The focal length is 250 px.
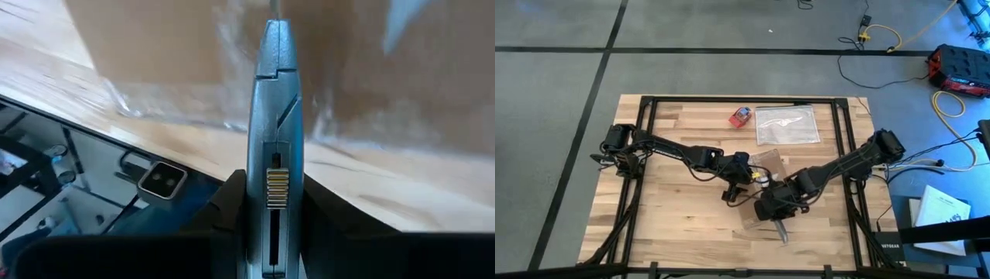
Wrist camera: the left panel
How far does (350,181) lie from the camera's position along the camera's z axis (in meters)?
0.25

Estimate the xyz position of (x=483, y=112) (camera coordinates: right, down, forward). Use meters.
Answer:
(0.164, -0.019, 0.172)

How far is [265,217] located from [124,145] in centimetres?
30.5

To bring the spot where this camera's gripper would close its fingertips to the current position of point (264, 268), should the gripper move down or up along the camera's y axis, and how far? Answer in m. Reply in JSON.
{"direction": "down", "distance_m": 0.023}

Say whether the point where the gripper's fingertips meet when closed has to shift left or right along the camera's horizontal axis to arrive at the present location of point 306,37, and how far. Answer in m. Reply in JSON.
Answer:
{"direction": "right", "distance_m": 0.033}

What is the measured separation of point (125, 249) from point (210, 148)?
9.94 inches

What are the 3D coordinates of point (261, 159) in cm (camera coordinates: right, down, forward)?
(0.5, 0.7, 7.9)

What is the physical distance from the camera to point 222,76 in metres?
0.22

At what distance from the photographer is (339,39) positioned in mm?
175

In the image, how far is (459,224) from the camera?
0.23 meters

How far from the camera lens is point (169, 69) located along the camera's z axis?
237 millimetres

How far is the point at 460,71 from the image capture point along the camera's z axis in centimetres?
16.2

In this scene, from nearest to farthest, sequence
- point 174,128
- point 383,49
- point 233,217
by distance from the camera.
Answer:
point 233,217, point 383,49, point 174,128

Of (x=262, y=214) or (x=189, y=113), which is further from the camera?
(x=189, y=113)

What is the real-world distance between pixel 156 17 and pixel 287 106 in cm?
18.4

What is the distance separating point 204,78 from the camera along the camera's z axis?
0.757ft

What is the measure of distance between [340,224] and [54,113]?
41.1 cm

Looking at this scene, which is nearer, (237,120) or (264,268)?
(264,268)

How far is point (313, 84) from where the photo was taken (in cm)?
20.1

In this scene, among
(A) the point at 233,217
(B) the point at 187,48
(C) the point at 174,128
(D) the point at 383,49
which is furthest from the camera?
(C) the point at 174,128

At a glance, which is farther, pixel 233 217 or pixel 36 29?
pixel 36 29

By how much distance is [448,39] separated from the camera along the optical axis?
0.15m

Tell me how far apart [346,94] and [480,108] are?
0.09m

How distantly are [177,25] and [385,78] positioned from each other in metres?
0.17

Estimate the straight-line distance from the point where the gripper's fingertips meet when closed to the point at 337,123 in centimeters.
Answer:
12.8

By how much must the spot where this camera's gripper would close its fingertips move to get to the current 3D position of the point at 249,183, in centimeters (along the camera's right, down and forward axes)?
(-0.9, -0.4, -2.7)

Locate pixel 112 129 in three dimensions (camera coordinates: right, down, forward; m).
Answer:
(-0.172, -0.013, 0.322)
